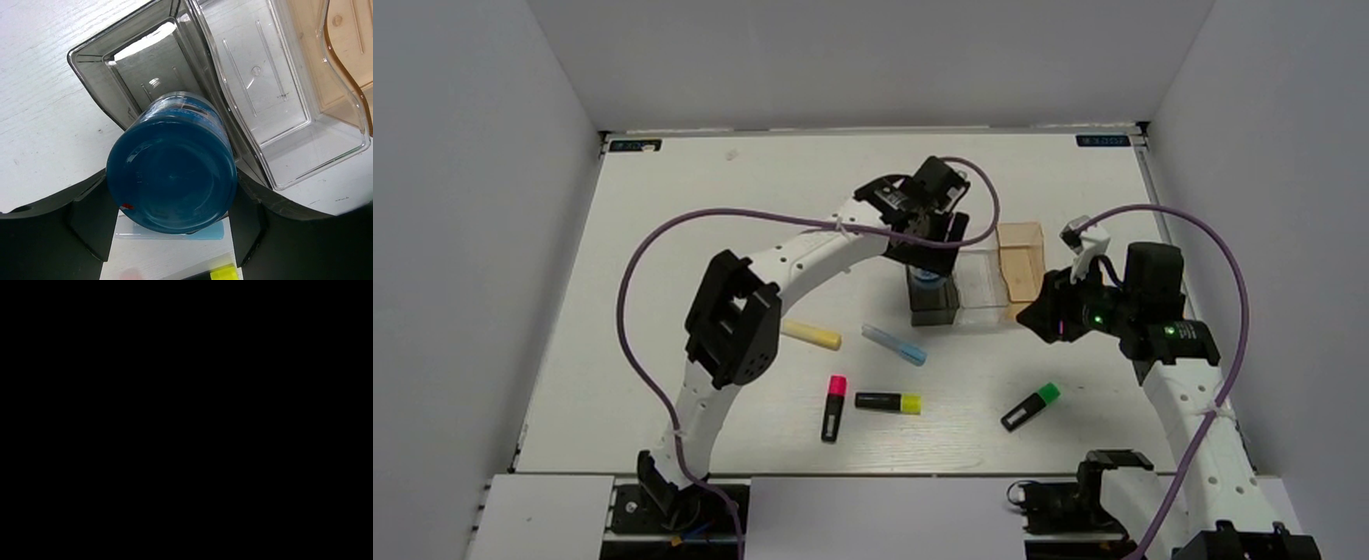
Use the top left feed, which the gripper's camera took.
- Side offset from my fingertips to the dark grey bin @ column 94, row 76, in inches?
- I'd say 2.2 inches left.
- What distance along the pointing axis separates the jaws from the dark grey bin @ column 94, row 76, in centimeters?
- I'd say 5.2 centimeters.
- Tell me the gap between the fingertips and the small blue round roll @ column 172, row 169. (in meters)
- Approximately 0.041 meters.
